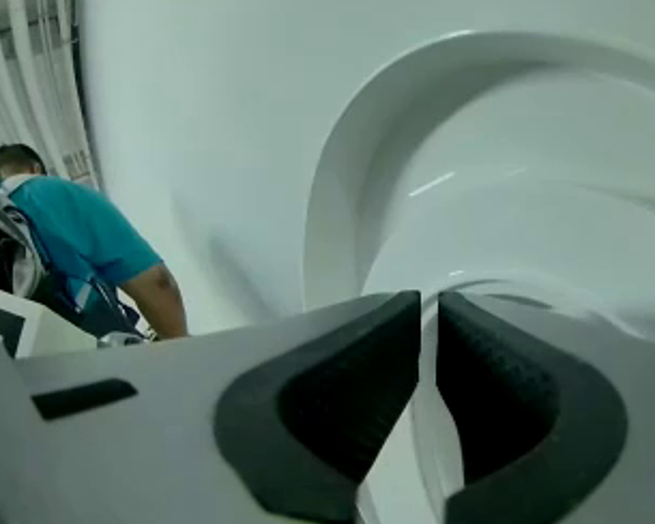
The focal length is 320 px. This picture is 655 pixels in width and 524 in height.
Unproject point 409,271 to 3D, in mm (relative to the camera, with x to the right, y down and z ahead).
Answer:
(53, 8, 220)

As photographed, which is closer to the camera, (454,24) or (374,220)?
(454,24)

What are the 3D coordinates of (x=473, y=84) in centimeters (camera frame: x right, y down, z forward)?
(6.8, -8.4, 12.9)

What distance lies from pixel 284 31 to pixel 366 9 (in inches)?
3.11

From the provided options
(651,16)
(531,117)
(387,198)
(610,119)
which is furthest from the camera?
(387,198)

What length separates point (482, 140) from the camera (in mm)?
143

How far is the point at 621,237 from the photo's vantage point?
0.109 m

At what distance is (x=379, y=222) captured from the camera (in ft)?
0.732

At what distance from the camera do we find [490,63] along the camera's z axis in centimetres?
11.7

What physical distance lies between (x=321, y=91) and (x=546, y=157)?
14.9cm

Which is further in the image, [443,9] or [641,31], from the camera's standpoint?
[443,9]

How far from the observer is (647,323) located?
4.55 inches

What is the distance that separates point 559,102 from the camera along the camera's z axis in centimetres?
10.5

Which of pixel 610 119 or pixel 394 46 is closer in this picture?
pixel 610 119

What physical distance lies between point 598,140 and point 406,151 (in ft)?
0.356

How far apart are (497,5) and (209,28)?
0.280 meters

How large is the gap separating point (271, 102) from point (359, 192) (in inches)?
4.01

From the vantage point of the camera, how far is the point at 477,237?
0.169m

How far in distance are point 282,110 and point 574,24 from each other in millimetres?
206

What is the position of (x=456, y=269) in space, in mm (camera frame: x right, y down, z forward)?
(75, 7, 189)

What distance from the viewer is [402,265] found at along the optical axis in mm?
222

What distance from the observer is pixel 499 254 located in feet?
0.535

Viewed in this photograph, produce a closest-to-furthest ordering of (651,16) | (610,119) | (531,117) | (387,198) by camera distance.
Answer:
(651,16) → (610,119) → (531,117) → (387,198)
